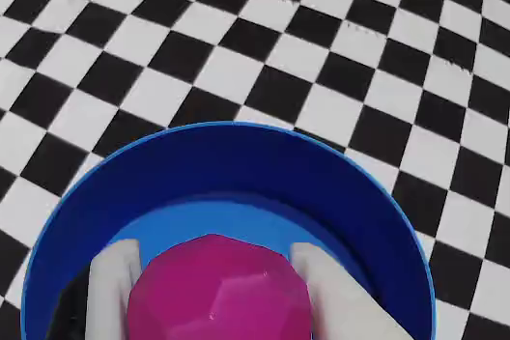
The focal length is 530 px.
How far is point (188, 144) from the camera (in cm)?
14.4
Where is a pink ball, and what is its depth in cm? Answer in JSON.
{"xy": [218, 305], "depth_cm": 8.2}
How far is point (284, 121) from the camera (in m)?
0.186
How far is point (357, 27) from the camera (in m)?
0.209
